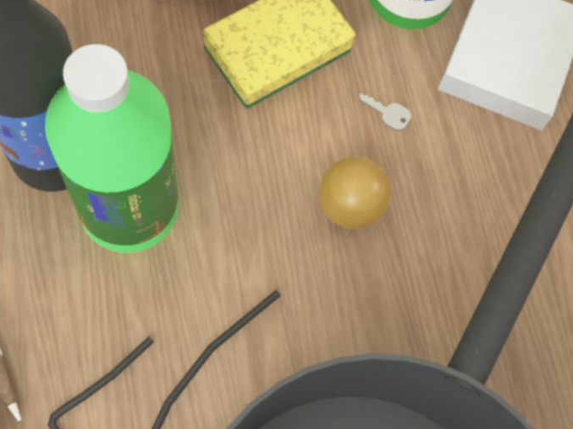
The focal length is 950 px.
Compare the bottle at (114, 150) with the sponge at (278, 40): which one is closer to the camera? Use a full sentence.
Checking the bottle at (114, 150) against the sponge at (278, 40), the one with less depth is the bottle.

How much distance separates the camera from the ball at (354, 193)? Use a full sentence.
Looking through the camera, the ball at (354, 193) is about 59.7 cm away.

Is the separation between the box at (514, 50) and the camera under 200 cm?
yes

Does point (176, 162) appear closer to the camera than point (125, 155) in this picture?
no

